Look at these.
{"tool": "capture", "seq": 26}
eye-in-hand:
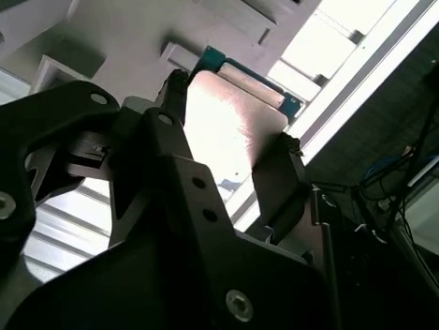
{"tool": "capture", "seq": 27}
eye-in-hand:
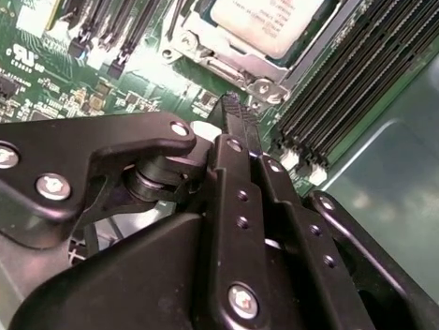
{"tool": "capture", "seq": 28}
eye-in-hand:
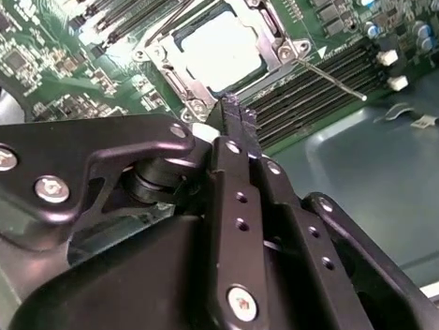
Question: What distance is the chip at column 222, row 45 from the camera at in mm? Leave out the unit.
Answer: 234

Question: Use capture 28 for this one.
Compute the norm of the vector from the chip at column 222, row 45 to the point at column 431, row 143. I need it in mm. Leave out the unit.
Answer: 137

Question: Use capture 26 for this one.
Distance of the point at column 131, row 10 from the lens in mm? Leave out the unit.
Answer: 249

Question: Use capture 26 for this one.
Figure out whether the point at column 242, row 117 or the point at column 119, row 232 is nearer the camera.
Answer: point at column 119, row 232

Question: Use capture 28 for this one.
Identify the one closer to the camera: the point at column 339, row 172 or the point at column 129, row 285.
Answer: point at column 129, row 285

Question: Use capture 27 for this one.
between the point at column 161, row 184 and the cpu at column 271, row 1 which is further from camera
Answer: cpu at column 271, row 1

